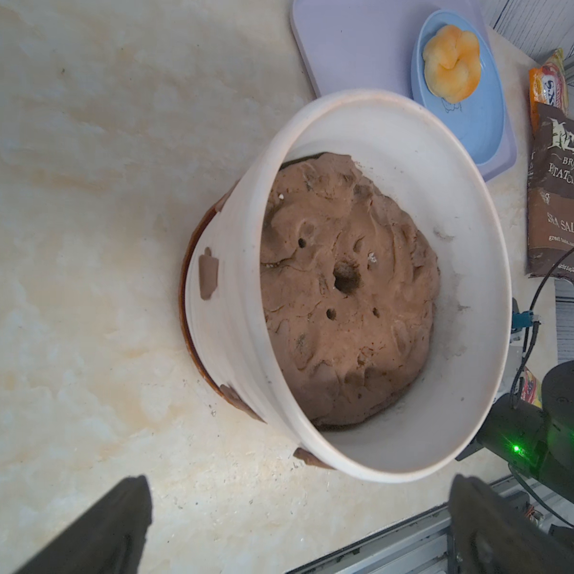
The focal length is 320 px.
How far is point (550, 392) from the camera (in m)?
0.234
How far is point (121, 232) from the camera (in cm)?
25.8
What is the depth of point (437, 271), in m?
0.258
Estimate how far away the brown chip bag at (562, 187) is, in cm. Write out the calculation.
Actual span ≈ 24.7 cm
Edge pixels: (553, 263), (571, 120)
Span in the image = √((571 - 553)² + (263 - 120)²) = 144 px
Depth = focal length · actual span / span in the image = 320 · 24.7 / 144 = 54.9 cm
